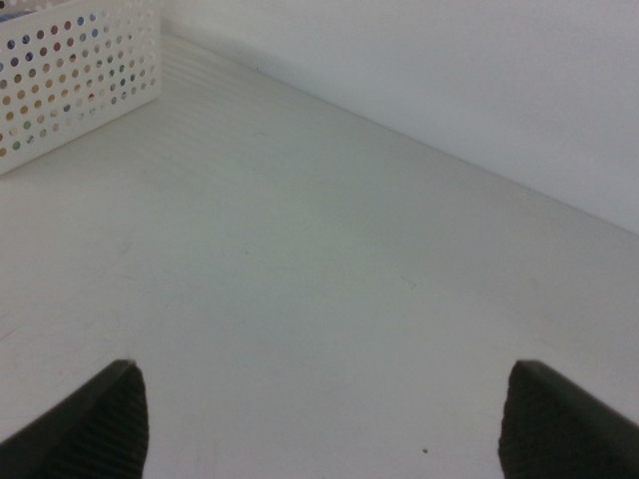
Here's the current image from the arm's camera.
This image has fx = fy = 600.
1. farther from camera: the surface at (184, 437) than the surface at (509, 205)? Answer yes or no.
no
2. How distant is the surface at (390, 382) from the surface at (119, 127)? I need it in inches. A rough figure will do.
17 inches
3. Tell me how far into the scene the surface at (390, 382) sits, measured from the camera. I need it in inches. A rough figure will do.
16 inches
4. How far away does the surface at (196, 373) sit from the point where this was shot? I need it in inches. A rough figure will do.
16 inches
